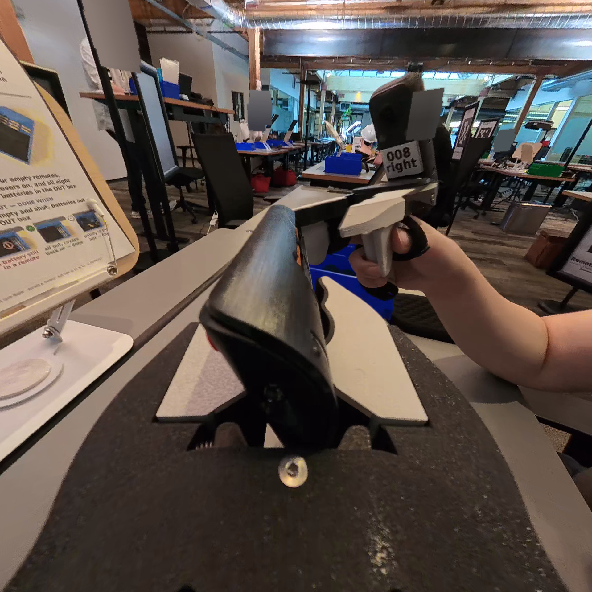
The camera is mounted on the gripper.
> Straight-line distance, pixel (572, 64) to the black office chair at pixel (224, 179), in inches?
Approximately 290.7 in
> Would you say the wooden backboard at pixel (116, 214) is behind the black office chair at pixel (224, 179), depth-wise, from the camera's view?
No
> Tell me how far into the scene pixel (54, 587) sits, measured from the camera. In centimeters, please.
Approximately 3.6 cm
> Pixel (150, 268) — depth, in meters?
Approximately 0.608 m
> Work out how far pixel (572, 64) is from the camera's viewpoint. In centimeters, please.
Approximately 461.7 cm
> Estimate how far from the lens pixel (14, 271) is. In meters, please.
Approximately 0.242 m
